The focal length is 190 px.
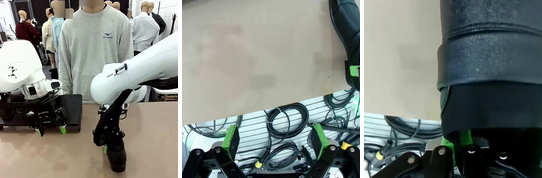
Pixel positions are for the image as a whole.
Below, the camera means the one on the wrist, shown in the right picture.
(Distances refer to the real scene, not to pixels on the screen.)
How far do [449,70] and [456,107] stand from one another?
0.02 metres

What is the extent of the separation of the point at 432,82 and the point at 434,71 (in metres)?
0.01

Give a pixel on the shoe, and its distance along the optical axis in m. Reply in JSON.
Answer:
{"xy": [502, 32], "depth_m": 0.086}

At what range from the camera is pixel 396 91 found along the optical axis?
22.9 cm

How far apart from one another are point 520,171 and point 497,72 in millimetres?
51

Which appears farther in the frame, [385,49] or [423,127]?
[423,127]

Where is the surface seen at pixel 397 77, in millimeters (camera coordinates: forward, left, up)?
(213, 64, 13)

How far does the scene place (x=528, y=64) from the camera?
0.281ft

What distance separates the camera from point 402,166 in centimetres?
9.5

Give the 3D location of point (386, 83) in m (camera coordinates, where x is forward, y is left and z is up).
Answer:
(0.222, 0.080, 0.006)

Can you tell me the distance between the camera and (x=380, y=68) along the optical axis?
0.676 feet

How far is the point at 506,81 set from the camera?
87 millimetres

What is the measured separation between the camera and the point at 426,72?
0.20 metres

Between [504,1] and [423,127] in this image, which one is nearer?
[504,1]

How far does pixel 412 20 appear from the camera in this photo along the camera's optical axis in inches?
6.40

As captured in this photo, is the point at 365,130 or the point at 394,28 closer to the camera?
the point at 394,28

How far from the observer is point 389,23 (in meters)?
0.17

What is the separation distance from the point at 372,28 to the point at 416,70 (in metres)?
0.07
